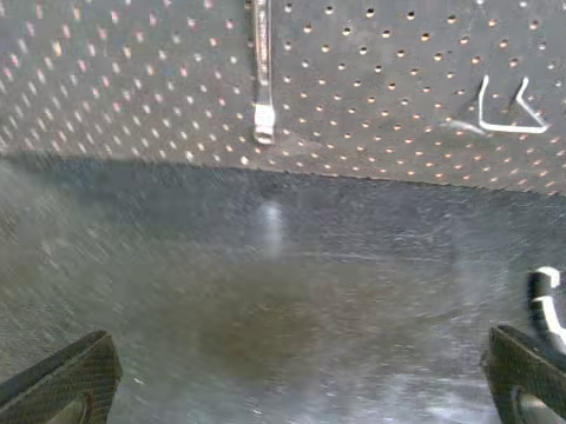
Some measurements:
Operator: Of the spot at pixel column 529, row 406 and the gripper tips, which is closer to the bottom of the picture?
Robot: The spot at pixel column 529, row 406
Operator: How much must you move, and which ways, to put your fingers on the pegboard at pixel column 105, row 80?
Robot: Left 0.163 m / up 0.034 m / forward 0.235 m
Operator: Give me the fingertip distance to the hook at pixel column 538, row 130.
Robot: 0.295 m
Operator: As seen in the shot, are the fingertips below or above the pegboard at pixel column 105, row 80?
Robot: Below
